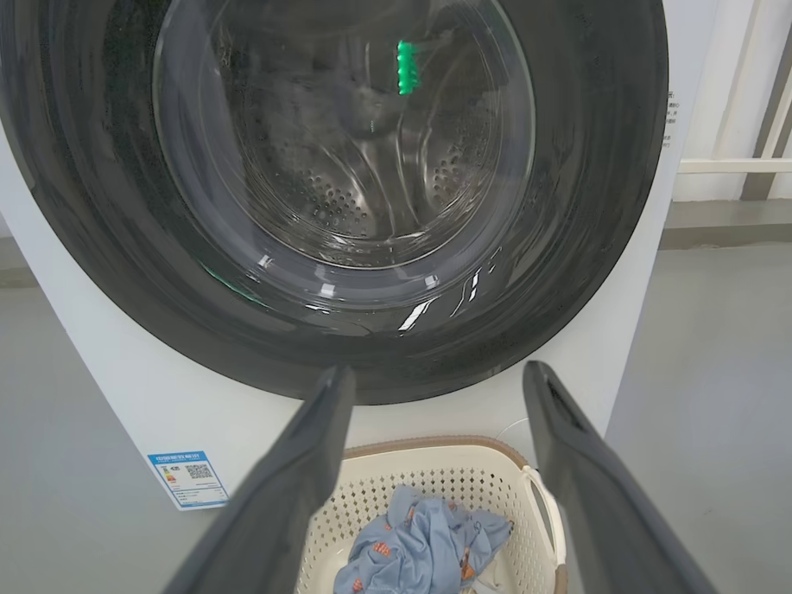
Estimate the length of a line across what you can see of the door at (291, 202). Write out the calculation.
Physical span ≈ 46.4 cm
Edge pixels: (36, 202), (644, 202)
Apparent span = 644 - 36 = 608 px
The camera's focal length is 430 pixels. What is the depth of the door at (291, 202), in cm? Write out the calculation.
Distance = focal length * physical span / apparent span = 430 * 46.4 / 608 = 32.8 cm
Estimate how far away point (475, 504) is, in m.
0.531
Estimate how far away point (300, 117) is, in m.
0.357
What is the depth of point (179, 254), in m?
0.354
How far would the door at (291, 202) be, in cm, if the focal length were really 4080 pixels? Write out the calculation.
Distance = focal length * physical span / apparent span = 4080 * 46.4 / 608 = 311.4 cm
